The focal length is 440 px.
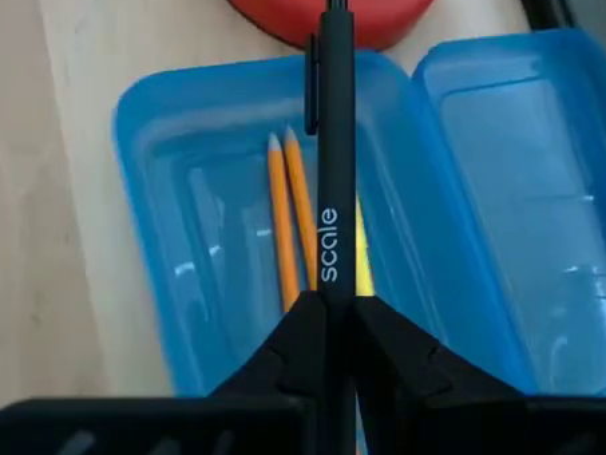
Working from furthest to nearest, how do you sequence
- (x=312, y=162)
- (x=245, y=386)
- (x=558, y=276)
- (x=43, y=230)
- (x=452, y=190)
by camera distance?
(x=558, y=276) → (x=312, y=162) → (x=452, y=190) → (x=43, y=230) → (x=245, y=386)

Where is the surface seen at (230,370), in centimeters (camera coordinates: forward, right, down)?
(18.8, -3.2, 6.3)

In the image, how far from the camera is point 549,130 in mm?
278

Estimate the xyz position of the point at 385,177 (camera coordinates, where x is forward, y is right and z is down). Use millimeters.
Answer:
(230, 43, -26)

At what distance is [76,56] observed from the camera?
199 mm

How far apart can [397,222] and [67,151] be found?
0.161 metres

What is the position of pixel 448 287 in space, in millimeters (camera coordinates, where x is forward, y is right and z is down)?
(207, 69, 28)

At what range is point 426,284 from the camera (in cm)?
21.8

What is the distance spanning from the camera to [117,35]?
0.681 ft

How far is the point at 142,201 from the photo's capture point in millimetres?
180

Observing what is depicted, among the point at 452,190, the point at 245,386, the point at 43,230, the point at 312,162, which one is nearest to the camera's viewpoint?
the point at 245,386

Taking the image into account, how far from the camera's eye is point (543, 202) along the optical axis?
0.873ft

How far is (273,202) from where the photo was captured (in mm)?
210

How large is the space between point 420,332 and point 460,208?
0.135 metres

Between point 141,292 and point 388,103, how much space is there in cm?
14.7

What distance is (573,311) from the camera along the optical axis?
0.836 ft

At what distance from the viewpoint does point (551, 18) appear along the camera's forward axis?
0.294 meters

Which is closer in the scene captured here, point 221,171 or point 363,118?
point 221,171

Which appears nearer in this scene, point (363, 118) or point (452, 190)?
point (452, 190)

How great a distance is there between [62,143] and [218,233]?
79 mm

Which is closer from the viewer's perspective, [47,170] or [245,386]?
[245,386]

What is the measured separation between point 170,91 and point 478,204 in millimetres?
176

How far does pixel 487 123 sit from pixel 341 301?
20.9cm
